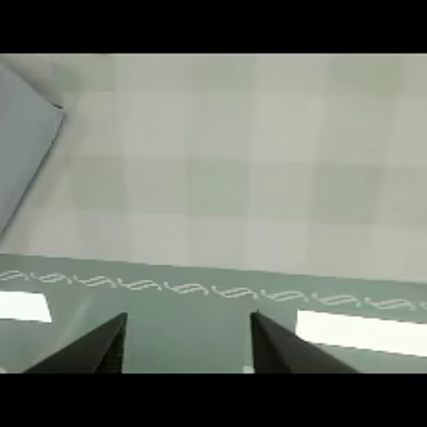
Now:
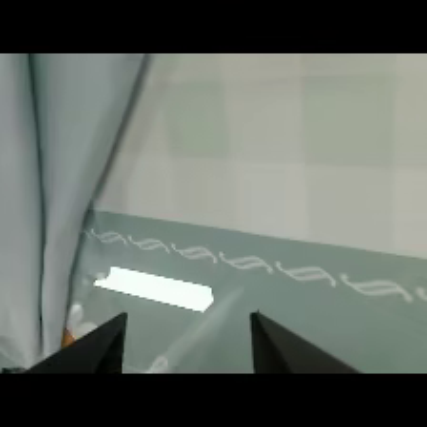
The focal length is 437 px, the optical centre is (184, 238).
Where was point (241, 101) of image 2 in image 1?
[133, 169]
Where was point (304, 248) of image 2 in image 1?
[183, 270]
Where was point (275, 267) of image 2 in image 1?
[163, 286]
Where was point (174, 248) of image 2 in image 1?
[76, 279]
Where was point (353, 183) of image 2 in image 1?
[215, 225]
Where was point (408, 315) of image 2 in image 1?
[253, 307]
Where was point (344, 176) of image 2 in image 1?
[208, 220]
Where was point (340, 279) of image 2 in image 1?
[209, 289]
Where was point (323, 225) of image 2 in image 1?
[196, 254]
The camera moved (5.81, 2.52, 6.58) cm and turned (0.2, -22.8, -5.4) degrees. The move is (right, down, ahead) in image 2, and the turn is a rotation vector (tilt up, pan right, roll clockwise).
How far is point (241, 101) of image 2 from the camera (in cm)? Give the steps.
In image 1: (133, 169)
Lens distortion: small
With the camera's turn undone = (133, 169) rotated by (-0.2, 22.8, 5.4) degrees = (317, 172)
Parallax in x = 317 - 241 = 76 px
Pixels from centre = 317 - 184 = 133 px
Depth = (focal length · move right - pixels from centre · move ahead) / parallax = (437 · 5.81 - 133 · 6.58) / 76 = (2538.97 - 875.14) / 76 = 1663.83 / 76 = 21.9 cm
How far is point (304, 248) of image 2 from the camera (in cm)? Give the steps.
In image 1: (183, 270)
Lens distortion: small
With the camera's turn undone = (183, 270) rotated by (-0.2, 22.8, 5.4) degrees = (363, 283)
Parallax in x = 363 - 304 = 59 px
Pixels from centre = 363 - 184 = 179 px
Depth = (focal length · move right - pixels from centre · move ahead) / parallax = (437 · 5.81 - 179 · 6.58) / 59 = (2538.97 - 1177.82) / 59 = 1361.15 / 59 = 23.1 cm
